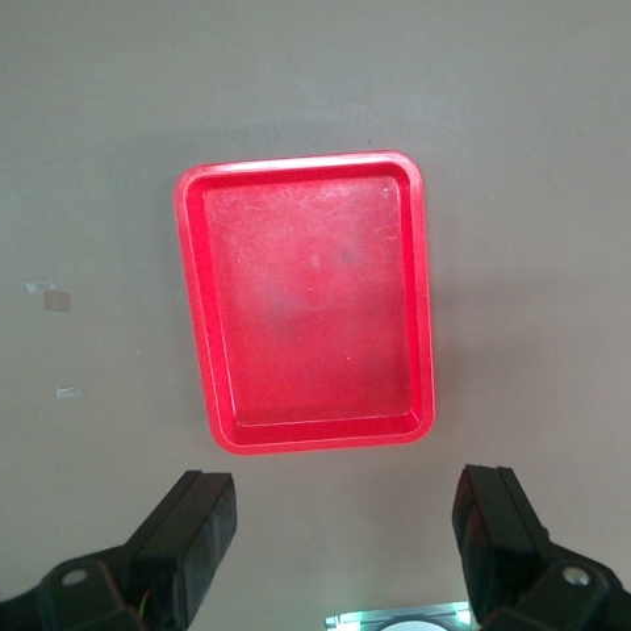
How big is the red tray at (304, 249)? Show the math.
Actual size ≈ 32.8 cm
Edges: (296, 159), (318, 447)
Size in the image = √((318 − 296)² + (447 − 159)²) = 289 px
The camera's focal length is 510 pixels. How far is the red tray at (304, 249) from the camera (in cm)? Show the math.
Distance from the camera = focal length × actual size ÷ size in the image = 510 × 32.8 ÷ 289 = 57.9 cm
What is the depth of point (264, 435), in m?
0.611
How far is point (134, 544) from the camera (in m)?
0.164
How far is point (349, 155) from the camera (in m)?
0.534
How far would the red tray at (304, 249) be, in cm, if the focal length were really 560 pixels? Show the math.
Distance from the camera = focal length × actual size ÷ size in the image = 560 × 32.8 ÷ 289 = 63.6 cm
